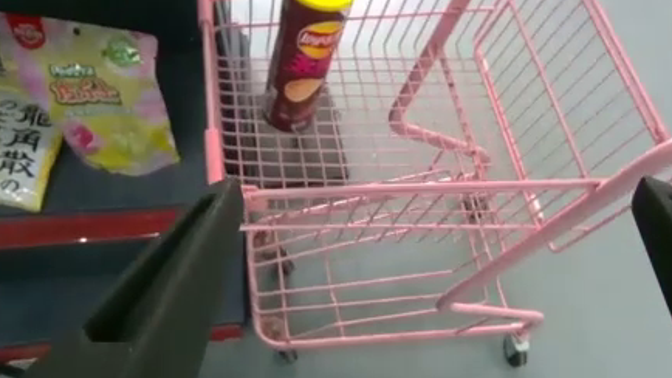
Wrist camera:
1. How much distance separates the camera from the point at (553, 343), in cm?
about 113.4 cm
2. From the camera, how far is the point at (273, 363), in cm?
about 110.6 cm
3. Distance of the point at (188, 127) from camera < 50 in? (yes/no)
yes
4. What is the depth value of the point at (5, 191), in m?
about 0.696 m
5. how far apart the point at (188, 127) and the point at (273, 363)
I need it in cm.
about 57.7 cm
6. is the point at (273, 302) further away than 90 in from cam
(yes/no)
no
